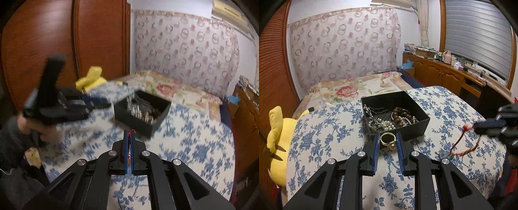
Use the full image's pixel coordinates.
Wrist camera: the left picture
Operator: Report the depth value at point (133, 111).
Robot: 12.1 inches
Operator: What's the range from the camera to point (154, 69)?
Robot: 80.8 inches
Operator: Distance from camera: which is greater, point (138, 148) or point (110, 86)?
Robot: point (110, 86)
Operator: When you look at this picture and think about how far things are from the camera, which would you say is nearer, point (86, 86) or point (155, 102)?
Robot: point (155, 102)
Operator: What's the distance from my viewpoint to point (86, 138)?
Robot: 9.8 inches
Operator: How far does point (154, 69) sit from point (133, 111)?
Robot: 80.3 inches
